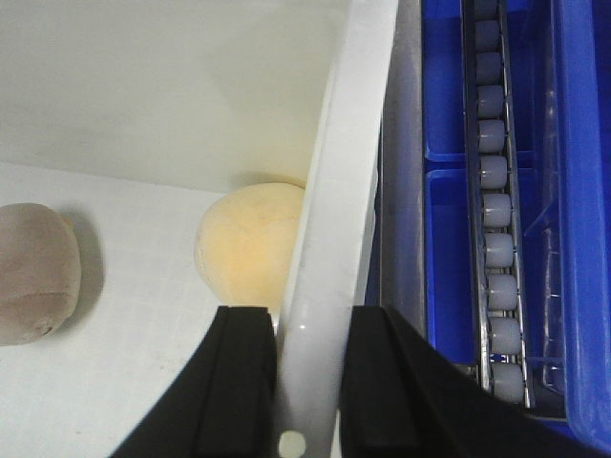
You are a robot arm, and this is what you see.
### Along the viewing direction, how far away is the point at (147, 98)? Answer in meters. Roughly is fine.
0.23

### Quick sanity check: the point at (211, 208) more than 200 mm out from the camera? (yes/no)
Yes

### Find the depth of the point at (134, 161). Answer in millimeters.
317

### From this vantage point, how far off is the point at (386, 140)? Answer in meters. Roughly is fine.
0.40

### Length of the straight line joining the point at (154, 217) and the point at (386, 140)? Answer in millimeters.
196

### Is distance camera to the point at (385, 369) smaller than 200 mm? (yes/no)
Yes

